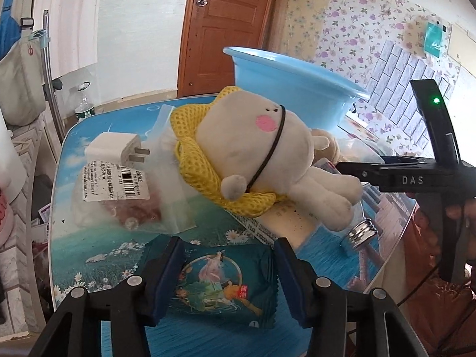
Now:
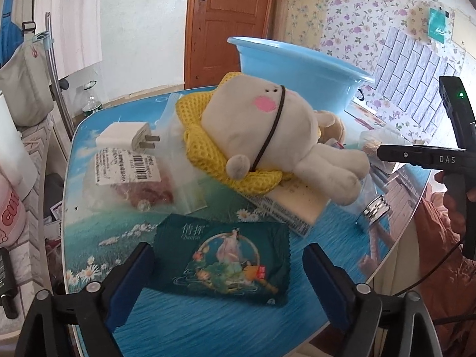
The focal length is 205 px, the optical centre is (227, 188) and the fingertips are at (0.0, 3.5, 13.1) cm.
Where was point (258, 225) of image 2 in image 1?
[248, 249]
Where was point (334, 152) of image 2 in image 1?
[329, 177]
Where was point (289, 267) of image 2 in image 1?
[277, 289]
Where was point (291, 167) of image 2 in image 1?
[286, 189]
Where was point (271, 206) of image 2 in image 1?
[256, 227]
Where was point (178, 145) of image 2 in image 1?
[169, 160]
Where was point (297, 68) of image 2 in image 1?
[292, 82]
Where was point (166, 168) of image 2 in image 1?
[155, 184]
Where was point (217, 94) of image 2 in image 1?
[215, 108]
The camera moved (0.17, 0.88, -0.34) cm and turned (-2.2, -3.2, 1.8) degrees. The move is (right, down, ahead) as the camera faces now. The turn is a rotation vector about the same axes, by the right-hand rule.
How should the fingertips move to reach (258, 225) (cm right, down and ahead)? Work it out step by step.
In image 1: (248, 249)
Lens distortion: small
Corrected for the turn = (248, 249) rotated by (2.2, 3.2, -1.8) degrees = (261, 240)
Shift in y = 240 - 225 = 15 px
Pixels from centre = 240 - 188 = 52 px
Depth = (focal length × move down - pixels from centre × move ahead) / shift = (205 × 0.88 - 52 × (-0.34)) / 15 = (180.4 - (-17.68)) / 15 = 198.08 / 15 = 13.2 cm
Right of the camera = (x - centre x) × depth / focal length = (258 - 227) × 13.2 / 205 = 2.0 cm
Down from the camera = (y - centre y) × depth / focal length = (225 - 188) × 13.2 / 205 = 2.4 cm
Offset = (right, down, depth) - fingertips = (2.0, 2.4, 13.2) - (0.0, 3.5, 13.1) = (2.0, -1.1, 0.1) cm
Between the fingers? maybe
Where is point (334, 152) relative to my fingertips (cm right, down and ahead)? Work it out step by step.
In image 1: (329, 177)
Lens distortion: too large to triangulate
Depth ≈ 12.1 cm
Right of the camera ≈ 7.1 cm
Down from the camera ≈ -2.4 cm
Offset = (right, down, depth) - fingertips = (7.1, -2.4, 12.1) - (0.0, 3.5, 13.1) = (7.1, -5.9, -1.0) cm
Between the fingers? no
